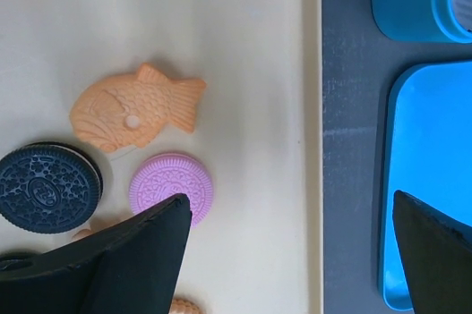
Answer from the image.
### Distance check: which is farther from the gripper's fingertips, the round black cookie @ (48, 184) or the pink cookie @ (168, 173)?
round black cookie

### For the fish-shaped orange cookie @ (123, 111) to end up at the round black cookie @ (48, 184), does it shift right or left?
left

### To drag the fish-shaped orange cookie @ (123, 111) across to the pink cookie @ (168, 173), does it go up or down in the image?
down

